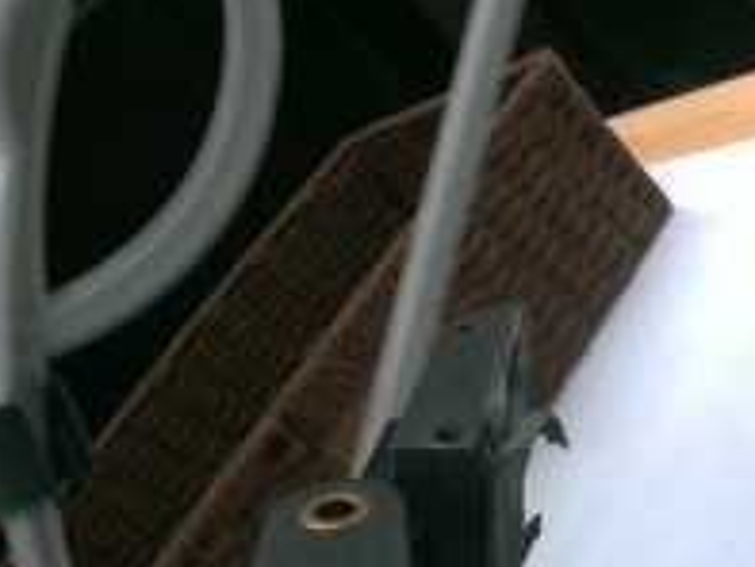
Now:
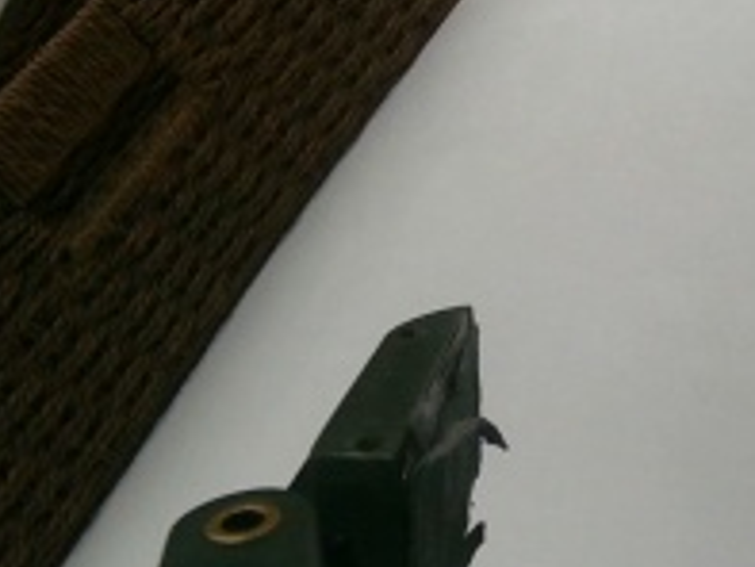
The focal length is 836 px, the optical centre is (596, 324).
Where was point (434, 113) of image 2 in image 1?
[659, 331]
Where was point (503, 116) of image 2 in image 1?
[728, 340]
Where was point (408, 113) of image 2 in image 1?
[632, 329]
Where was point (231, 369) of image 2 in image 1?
out of view
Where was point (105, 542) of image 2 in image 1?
out of view
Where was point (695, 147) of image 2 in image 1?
out of view
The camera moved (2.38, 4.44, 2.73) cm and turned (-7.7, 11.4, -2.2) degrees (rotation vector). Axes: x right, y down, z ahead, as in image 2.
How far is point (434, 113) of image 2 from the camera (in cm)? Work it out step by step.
In image 1: (659, 331)
Lens distortion: small
Corrected for the turn = (659, 331) rotated by (7.7, -11.4, 2.2) degrees = (494, 217)
Disparity in y = 217 - 113 = 104 px
Pixels from centre = 217 - 324 = -107 px
Depth = (focal length × move down - pixels from centre × move ahead) / disparity = (836 × 4.44 - (-107) × 2.73) / 104 = (3711.84 - (-292.11)) / 104 = 4003.95 / 104 = 38.5 cm
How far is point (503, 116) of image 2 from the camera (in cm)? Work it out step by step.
In image 1: (728, 340)
Lens distortion: small
Corrected for the turn = (728, 340) rotated by (7.7, -11.4, 2.2) degrees = (562, 229)
Disparity in y = 229 - 116 = 113 px
Pixels from centre = 229 - 324 = -95 px
Depth = (focal length × move down - pixels from centre × move ahead) / disparity = (836 × 4.44 - (-95) × 2.73) / 113 = (3711.84 - (-259.35)) / 113 = 3971.19 / 113 = 35.1 cm
